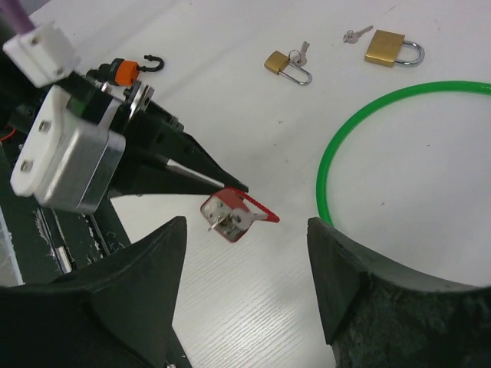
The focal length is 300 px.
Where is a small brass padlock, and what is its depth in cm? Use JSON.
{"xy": [278, 60], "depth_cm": 43.8}
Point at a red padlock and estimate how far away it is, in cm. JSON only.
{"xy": [225, 211], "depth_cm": 19.6}
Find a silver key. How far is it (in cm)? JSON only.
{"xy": [351, 36], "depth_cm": 43.5}
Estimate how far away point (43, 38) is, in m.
0.116
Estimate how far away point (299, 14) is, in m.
0.472
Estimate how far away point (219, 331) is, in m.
0.350
